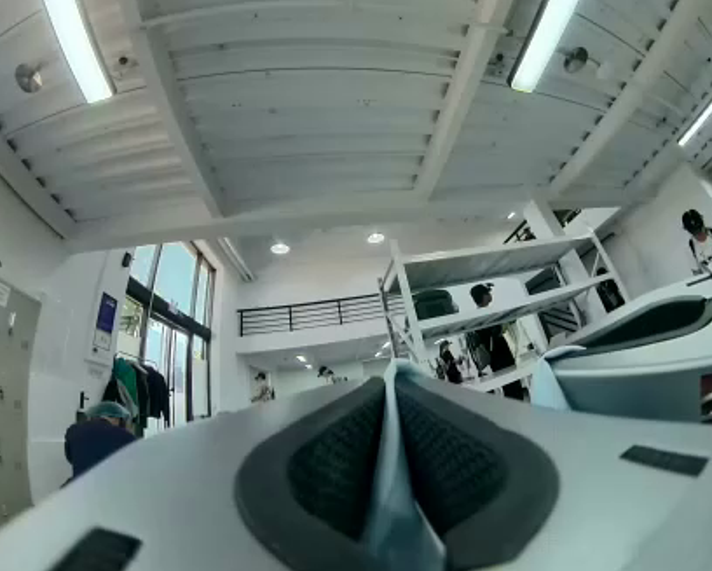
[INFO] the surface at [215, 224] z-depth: 7.2 feet
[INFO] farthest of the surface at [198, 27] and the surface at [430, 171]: the surface at [430, 171]
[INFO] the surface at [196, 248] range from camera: 19.5 feet
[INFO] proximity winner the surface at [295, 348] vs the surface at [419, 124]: the surface at [419, 124]
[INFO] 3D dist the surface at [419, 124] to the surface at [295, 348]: 22.2 feet
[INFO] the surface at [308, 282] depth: 25.9 feet
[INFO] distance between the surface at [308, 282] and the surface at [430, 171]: 20.4 feet
